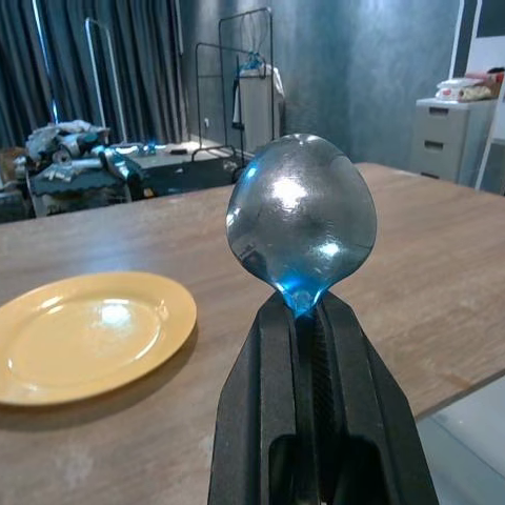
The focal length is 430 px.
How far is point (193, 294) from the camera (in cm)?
47.9
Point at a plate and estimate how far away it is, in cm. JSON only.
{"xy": [76, 335], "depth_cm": 40.9}
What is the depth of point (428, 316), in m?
0.433
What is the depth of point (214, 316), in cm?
43.6
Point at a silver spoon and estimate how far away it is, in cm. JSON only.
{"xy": [302, 216], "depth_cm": 11.0}
